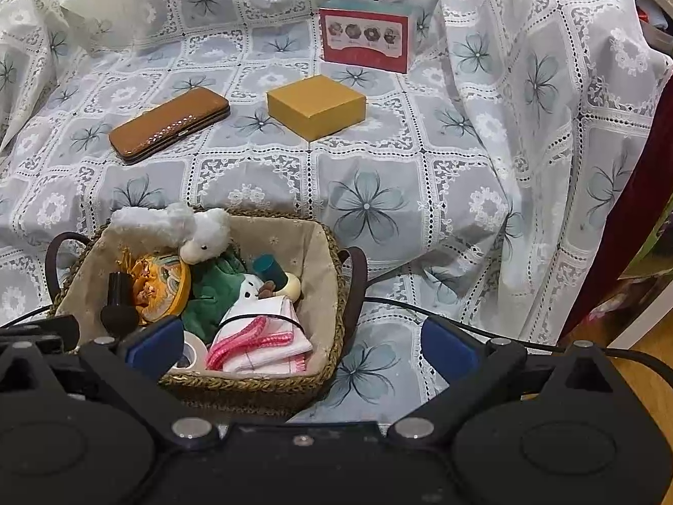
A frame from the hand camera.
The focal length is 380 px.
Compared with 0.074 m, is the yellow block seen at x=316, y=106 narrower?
No
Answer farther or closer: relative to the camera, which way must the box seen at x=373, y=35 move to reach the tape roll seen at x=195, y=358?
Closer
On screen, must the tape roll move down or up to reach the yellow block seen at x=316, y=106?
Up
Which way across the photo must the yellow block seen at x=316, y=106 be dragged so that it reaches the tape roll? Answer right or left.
Left
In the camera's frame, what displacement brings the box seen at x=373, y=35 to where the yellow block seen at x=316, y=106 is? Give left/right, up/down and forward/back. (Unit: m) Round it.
0.09 m left; 0.15 m down; 0.10 m back
